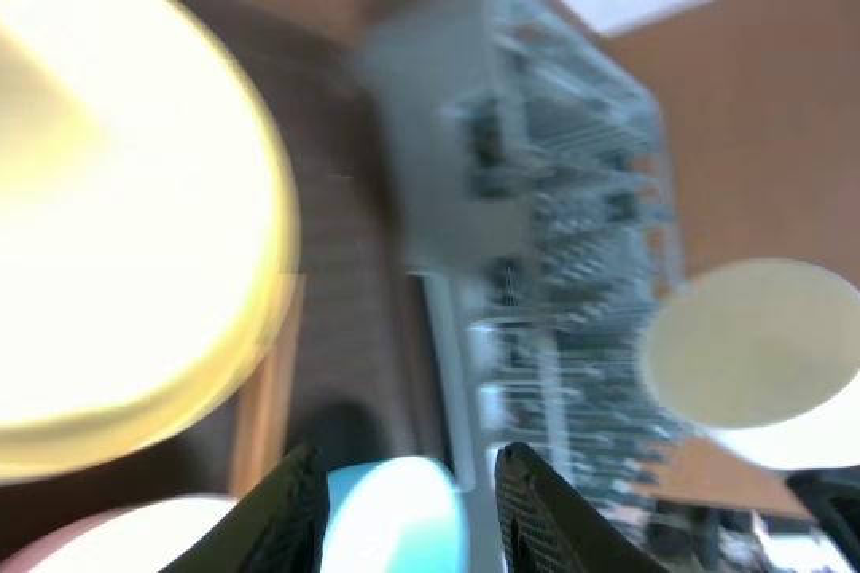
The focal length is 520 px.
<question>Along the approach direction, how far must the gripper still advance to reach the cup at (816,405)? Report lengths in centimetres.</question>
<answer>6.7 centimetres.</answer>
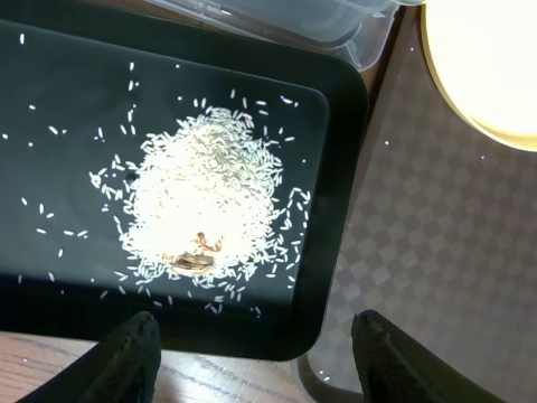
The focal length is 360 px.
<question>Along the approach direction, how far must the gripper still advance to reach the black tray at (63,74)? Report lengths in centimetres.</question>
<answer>16.4 centimetres.</answer>
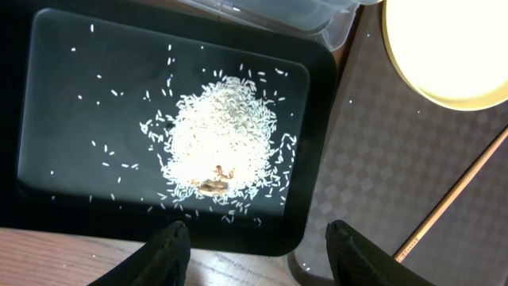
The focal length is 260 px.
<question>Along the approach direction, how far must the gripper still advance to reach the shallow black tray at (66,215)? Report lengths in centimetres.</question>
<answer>10.0 centimetres.</answer>
